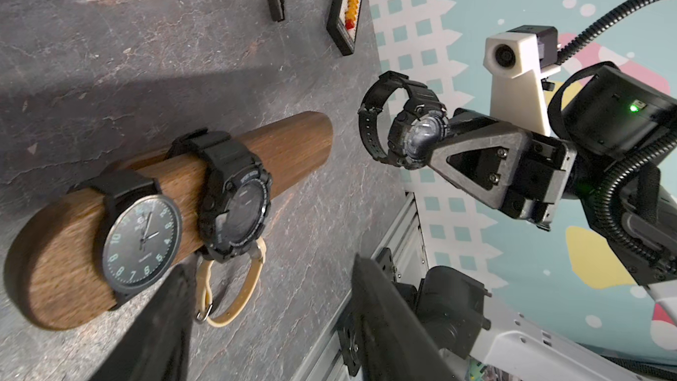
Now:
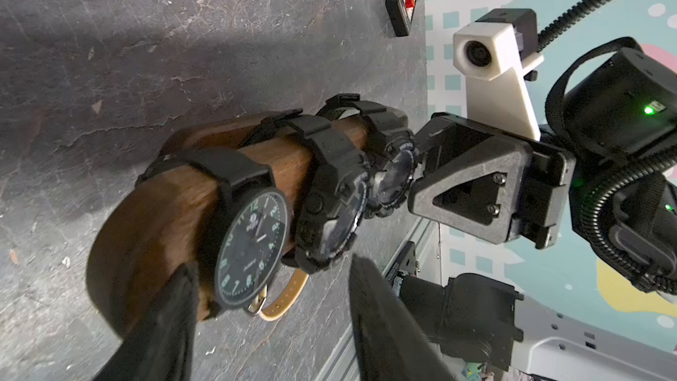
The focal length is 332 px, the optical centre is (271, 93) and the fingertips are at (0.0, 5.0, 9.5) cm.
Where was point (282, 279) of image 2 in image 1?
[235, 288]
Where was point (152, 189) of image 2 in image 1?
[50, 208]
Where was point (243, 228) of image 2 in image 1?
[130, 229]
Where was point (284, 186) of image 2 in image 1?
[177, 193]
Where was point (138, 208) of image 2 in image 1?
[37, 223]
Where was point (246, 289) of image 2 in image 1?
[145, 277]
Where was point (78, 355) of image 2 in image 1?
[25, 364]
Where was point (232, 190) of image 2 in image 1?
[116, 200]
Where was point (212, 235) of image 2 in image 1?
[101, 236]
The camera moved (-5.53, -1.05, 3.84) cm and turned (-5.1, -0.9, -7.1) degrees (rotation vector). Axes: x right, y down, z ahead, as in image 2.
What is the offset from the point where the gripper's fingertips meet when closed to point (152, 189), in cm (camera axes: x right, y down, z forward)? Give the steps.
Match in image 1: (50, 208)
Lens distortion: small
Without the rotation = (50, 208) rotated by (5.1, 0.9, 7.1) degrees = (52, 148)
Disparity in x = 52 - 152 = -100 px
Pixels from centre = 52 - 271 = -219 px
Depth = (focal length · move right - pixels from centre · move ahead) / disparity = (332 · (-5.53) - (-219) · 3.84) / (-100) = (-1835.96 - (-840.96)) / (-100) = -995 / (-100) = 9.9 cm
Right of the camera ≈ -3.6 cm
Down from the camera ≈ 2.7 cm
From the fingertips = (right, down, depth) - fingertips = (-3.6, 2.7, 9.9) - (0.0, 5.0, 9.5) = (-3.6, -2.3, 0.4) cm
Is that point where the fingertips would close? no
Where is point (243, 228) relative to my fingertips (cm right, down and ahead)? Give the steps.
Match in image 1: (130, 229)
Lens distortion: small
Without the rotation = (130, 229) rotated by (5.1, 0.9, 7.1) degrees = (127, 178)
Disparity in x = 127 - 243 = -116 px
Pixels from centre = 127 - 271 = -144 px
Depth = (focal length · move right - pixels from centre · move ahead) / disparity = (332 · (-5.53) - (-144) · 3.84) / (-116) = (-1835.96 - (-552.96)) / (-116) = -1283 / (-116) = 11.1 cm
Right of the camera ≈ -1.0 cm
Down from the camera ≈ 4.2 cm
From the fingertips = (right, down, depth) - fingertips = (-1.0, 4.2, 11.1) - (0.0, 5.0, 9.5) = (-1.0, -0.8, 1.6) cm
Is that point where the fingertips would close? no
